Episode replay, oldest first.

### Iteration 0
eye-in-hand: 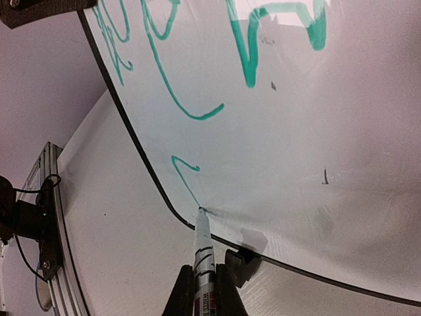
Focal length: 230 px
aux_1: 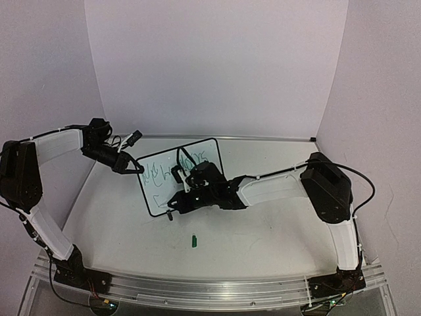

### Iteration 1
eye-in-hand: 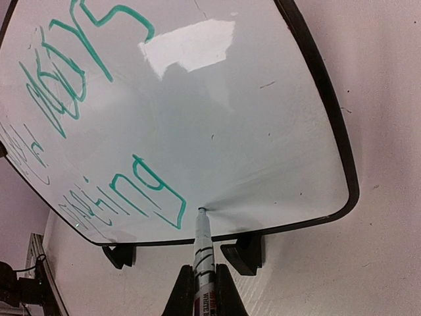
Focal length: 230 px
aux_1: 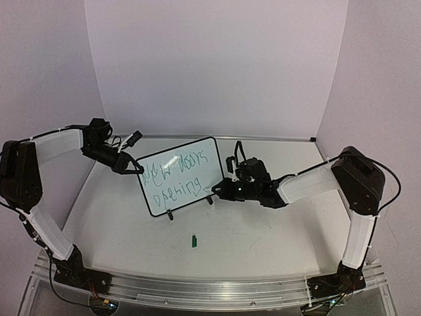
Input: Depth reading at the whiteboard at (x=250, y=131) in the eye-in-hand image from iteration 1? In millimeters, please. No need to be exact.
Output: 95
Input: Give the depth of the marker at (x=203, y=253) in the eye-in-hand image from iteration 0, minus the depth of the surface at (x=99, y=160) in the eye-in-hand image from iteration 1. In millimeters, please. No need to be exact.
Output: -38
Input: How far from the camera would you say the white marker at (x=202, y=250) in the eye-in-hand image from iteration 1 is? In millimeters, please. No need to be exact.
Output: 100
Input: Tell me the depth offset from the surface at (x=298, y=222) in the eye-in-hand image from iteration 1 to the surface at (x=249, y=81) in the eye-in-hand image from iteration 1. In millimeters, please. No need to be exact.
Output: -36
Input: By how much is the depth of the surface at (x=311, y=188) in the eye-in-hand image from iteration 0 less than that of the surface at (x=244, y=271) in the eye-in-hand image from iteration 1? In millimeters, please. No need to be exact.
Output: 63
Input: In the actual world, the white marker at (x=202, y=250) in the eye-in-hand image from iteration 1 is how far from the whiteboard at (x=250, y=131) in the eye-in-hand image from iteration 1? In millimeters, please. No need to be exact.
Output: 58
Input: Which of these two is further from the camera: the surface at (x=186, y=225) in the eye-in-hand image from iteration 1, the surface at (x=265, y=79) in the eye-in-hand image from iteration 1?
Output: surface at (x=186, y=225) in the eye-in-hand image from iteration 1
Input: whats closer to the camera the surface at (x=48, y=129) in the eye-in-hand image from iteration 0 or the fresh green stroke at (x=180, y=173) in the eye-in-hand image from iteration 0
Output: fresh green stroke at (x=180, y=173) in the eye-in-hand image from iteration 0
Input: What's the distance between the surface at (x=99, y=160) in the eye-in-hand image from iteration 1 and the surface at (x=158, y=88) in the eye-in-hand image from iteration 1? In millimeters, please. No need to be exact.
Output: 74
